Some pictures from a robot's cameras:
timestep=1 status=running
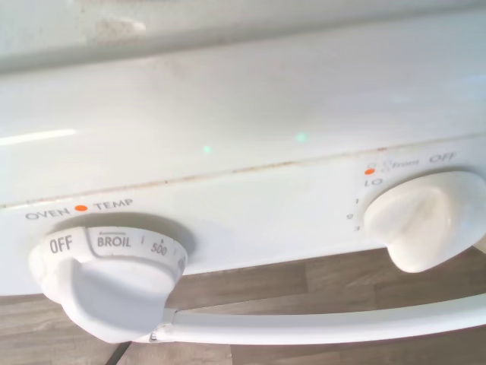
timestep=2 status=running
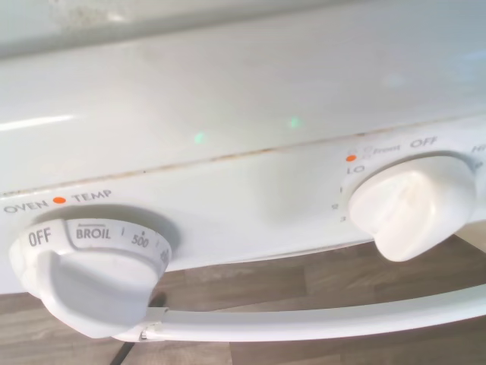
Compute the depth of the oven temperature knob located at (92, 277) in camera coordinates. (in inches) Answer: 6.5 inches
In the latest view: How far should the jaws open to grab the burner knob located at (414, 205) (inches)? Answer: 1.9 inches
